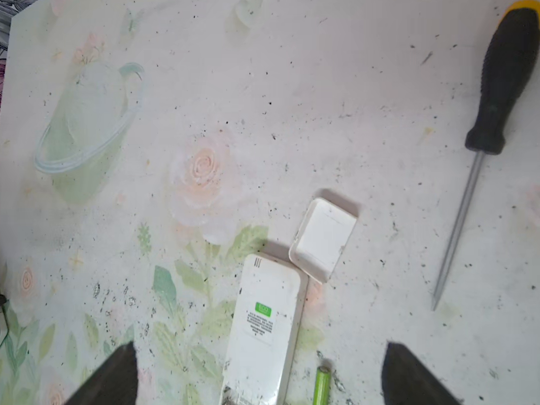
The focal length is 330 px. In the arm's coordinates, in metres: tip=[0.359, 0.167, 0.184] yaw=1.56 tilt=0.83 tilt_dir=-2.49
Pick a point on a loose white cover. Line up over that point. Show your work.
Loose white cover: at (323, 239)
Where the gripper would land: (389, 282)
Error right in the image ≈ -0.047 m
Error up in the image ≈ 0.027 m
Image right, in the arm's axes = (cos(yaw), sin(yaw)) = (cos(1.56), sin(1.56)) = (0.011, 1.000)
Image up, in the arm's axes = (-sin(yaw), cos(yaw)) = (-1.000, 0.011)
Move = error right × image right + error up × image up = -0.047 × (0.011, 1.000) + 0.027 × (-1.000, 0.011) = (-0.028, -0.047) m
Goal = tip + move = (0.359, 0.167) + (-0.028, -0.047) = (0.331, 0.120) m
Length of the move = √((-0.028)² + (-0.047)²) = 0.055 m
Lined up already (within 0.02 m)? 0.055 ≥ 0.02, so no
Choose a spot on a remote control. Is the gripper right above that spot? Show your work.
Remote control: at (264, 342)
Where the gripper would land: (389, 282)
Error right in the image ≈ -0.093 m
Error up in the image ≈ -0.048 m
Image right, in the arm's axes = (cos(yaw), sin(yaw)) = (cos(1.56), sin(1.56)) = (0.011, 1.000)
Image up, in the arm's axes = (-sin(yaw), cos(yaw)) = (-1.000, 0.011)
Move = error right × image right + error up × image up = -0.093 × (0.011, 1.000) + (-0.048) × (-1.000, 0.011) = (0.047, -0.094) m
Goal = tip + move = (0.359, 0.167) + (0.047, -0.094) = (0.406, 0.073) m
Length of the move = √(0.047² + (-0.094)²) = 0.105 m
Lined up (within 0.02 m)? 0.105 ≥ 0.02, so no
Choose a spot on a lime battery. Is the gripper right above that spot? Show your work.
Lime battery: at (320, 399)
Where the gripper would land: (389, 282)
Error right in the image ≈ -0.052 m
Error up in the image ≈ -0.082 m
Image right, in the arm's axes = (cos(yaw), sin(yaw)) = (cos(1.56), sin(1.56)) = (0.011, 1.000)
Image up, in the arm's axes = (-sin(yaw), cos(yaw)) = (-1.000, 0.011)
Move = error right × image right + error up × image up = -0.052 × (0.011, 1.000) + (-0.082) × (-1.000, 0.011) = (0.081, -0.053) m
Goal = tip + move = (0.359, 0.167) + (0.081, -0.053) = (0.440, 0.114) m
Length of the move = √(0.081² + (-0.053)²) = 0.097 m
Lined up (within 0.02 m)? 0.097 ≥ 0.02, so no
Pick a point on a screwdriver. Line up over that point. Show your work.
Screwdriver: at (504, 81)
Where the gripper would land: (389, 282)
Error right in the image ≈ 0.077 m
Error up in the image ≈ 0.117 m
Image right, in the arm's axes = (cos(yaw), sin(yaw)) = (cos(1.56), sin(1.56)) = (0.011, 1.000)
Image up, in the arm's axes = (-sin(yaw), cos(yaw)) = (-1.000, 0.011)
Move = error right × image right + error up × image up = 0.077 × (0.011, 1.000) + 0.117 × (-1.000, 0.011) = (-0.116, 0.078) m
Goal = tip + move = (0.359, 0.167) + (-0.116, 0.078) = (0.243, 0.245) m
Length of the move = √((-0.116)² + 0.078²) = 0.140 m
Lined up already (within 0.02 m)? 0.140 ≥ 0.02, so no
